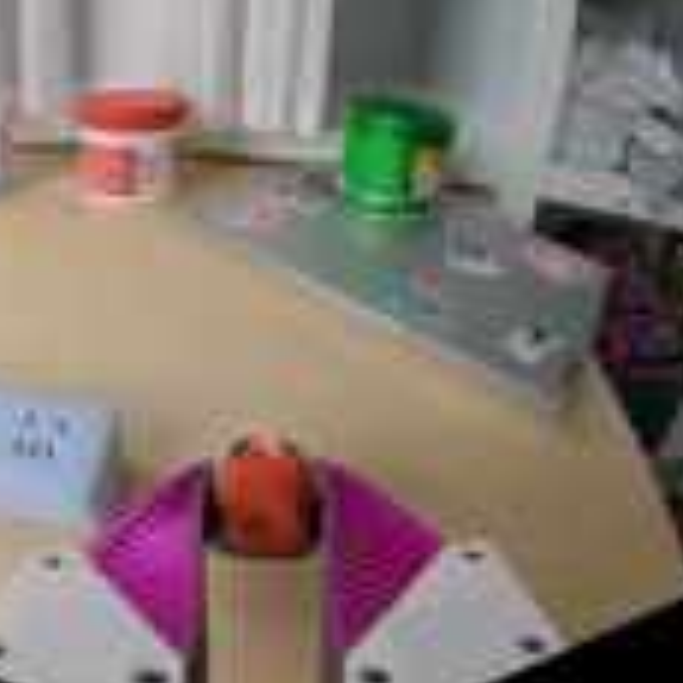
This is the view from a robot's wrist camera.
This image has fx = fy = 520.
Please give distance of the spot at x=478, y=246 from the spot at x=157, y=305. Measure in m.

0.248 m

Estimate the camera's range to the spot at x=282, y=329. Measure in m.

0.305 m

Checking: how far is the spot at x=97, y=513 from my camera right now? Measure in m.

0.170 m

In this picture, how far from the camera is the spot at x=222, y=276? Measure in m.

0.340 m

depth of the spot at x=157, y=305
Measure in m.

0.302 m

distance camera the spot at x=347, y=133
Measure in m.

0.392 m

What's the camera's distance to the spot at x=359, y=204? Measure in m.

0.402 m

